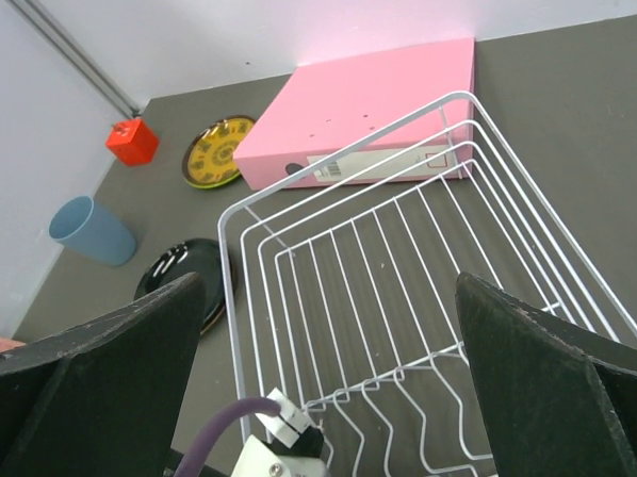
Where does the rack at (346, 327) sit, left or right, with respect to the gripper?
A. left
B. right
B.
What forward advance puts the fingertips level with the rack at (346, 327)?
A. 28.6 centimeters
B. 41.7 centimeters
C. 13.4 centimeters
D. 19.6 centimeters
C.
